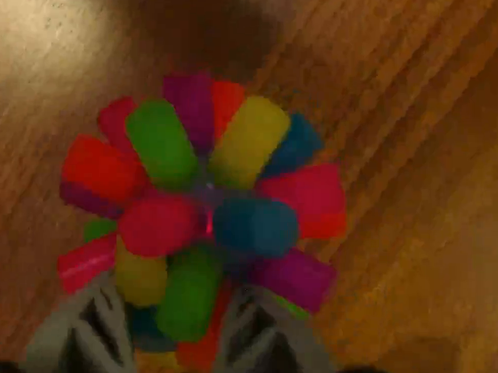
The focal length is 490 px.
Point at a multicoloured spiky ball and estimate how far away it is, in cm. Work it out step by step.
Pixel: (202, 192)
Endpoints: (66, 158), (331, 284)
Size in the image = sqrt((331 - 66)^2 + (284 - 158)^2) = 293 px
Real size: about 6.6 cm
Distance = focal length * real size / size in the image = 490 * 6.6 / 293 = 11.0 cm
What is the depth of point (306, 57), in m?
0.169
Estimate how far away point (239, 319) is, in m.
0.101
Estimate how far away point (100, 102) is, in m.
0.172
